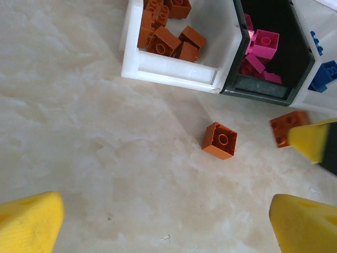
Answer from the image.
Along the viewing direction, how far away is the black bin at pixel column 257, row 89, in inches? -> About 10.6 in.
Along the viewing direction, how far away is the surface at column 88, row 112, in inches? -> About 8.3 in.
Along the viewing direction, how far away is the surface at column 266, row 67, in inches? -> About 12.8 in.
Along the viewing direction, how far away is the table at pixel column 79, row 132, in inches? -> About 7.9 in.
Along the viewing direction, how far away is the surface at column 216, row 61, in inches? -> About 9.7 in.
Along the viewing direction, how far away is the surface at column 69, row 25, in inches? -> About 9.5 in.
